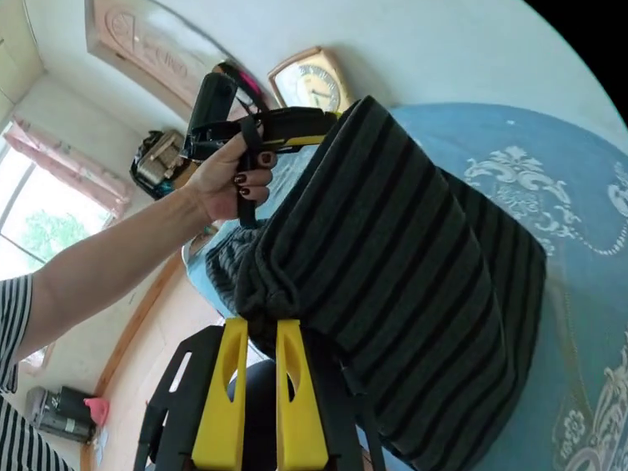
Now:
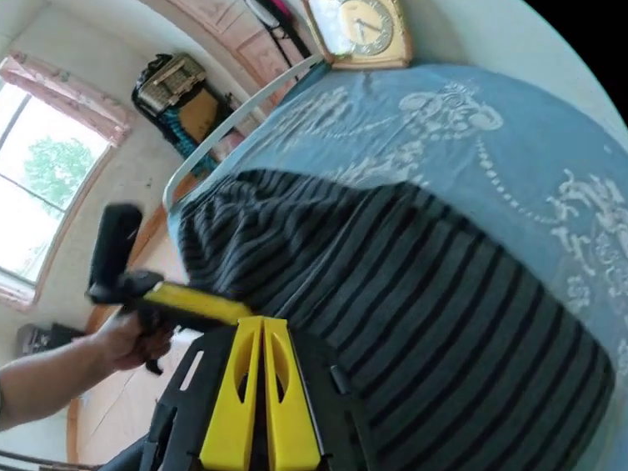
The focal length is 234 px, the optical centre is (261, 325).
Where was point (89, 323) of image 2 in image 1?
[99, 385]
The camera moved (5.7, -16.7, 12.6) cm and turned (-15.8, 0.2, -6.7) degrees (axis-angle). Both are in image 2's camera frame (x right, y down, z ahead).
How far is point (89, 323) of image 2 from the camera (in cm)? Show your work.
In image 1: (99, 385)
Lens distortion: too large to triangulate
Depth: about 331.8 cm
